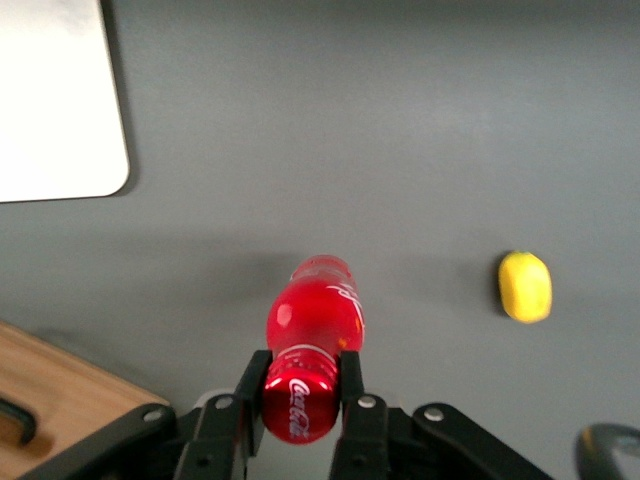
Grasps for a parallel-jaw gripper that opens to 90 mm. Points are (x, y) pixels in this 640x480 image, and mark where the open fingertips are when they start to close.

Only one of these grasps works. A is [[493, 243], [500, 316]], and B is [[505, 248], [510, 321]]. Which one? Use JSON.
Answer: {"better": "B", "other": "slips"}

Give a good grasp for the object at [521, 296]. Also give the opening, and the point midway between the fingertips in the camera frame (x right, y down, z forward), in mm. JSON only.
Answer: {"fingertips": [[500, 314], [540, 254]], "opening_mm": 83, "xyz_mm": [225, 52, 441]}

